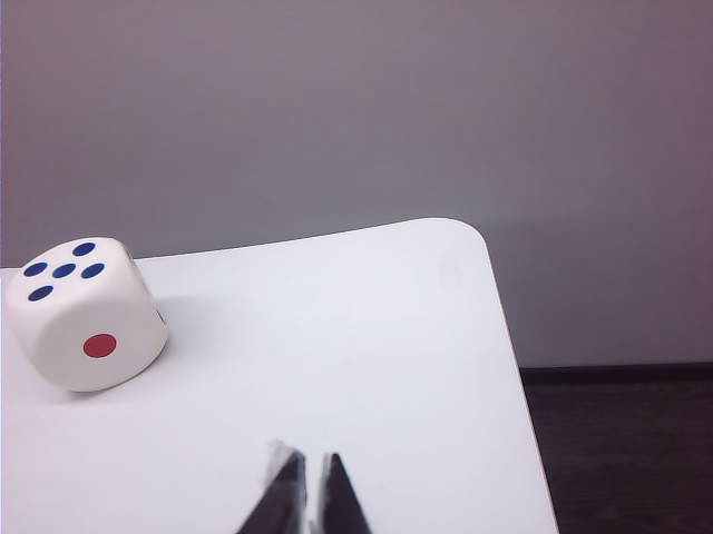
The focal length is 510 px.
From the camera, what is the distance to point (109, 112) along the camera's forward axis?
76.4 centimetres

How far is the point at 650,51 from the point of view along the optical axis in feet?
2.166

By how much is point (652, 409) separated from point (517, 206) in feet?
1.930

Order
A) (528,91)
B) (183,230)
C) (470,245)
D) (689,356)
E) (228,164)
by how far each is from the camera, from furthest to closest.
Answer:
1. (689,356)
2. (183,230)
3. (228,164)
4. (528,91)
5. (470,245)

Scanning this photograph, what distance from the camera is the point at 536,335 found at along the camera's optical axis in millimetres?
1030

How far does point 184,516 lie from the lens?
11.47 inches

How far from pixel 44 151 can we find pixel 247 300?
59.8 centimetres

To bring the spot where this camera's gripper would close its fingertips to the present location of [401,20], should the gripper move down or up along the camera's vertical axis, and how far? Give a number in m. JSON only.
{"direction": "up", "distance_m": 0.353}

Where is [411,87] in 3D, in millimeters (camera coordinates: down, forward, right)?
(-250, 712, 68)

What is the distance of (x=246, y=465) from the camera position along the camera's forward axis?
312mm

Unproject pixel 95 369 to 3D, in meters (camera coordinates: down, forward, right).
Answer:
(0.074, 0.359, -0.189)

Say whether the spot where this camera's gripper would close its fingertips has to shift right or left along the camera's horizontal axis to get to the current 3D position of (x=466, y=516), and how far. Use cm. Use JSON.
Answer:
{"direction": "right", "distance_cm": 6.4}

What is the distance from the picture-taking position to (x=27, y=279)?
0.351 metres

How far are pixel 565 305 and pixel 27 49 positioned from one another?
0.971 meters

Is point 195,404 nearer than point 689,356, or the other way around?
point 195,404

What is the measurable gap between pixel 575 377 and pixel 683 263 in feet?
1.164

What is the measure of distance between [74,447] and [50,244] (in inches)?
28.70

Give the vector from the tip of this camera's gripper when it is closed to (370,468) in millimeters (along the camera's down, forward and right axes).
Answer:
(83, 204, 13)

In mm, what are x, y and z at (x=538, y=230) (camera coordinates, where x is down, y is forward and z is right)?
(-59, 860, 298)

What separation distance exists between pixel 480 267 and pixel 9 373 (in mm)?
389

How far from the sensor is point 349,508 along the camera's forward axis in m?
0.081

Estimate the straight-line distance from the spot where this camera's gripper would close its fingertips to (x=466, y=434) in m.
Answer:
0.235

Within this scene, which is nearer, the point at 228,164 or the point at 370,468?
the point at 370,468

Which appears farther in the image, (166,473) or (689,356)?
(689,356)

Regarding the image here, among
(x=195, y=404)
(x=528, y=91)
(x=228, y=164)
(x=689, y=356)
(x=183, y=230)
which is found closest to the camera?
(x=195, y=404)

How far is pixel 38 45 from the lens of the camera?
0.702m

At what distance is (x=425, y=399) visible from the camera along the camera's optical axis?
332 mm
